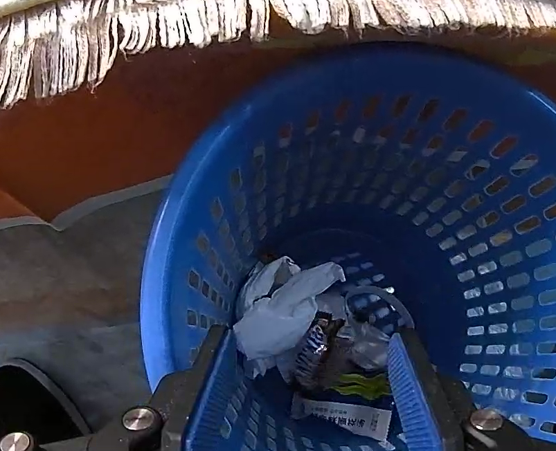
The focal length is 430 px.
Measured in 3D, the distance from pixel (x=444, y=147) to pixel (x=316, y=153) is 8cm.
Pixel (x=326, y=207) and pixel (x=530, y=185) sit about 17cm from each other.
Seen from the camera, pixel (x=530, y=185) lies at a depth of 23cm.
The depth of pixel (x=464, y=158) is 25cm.
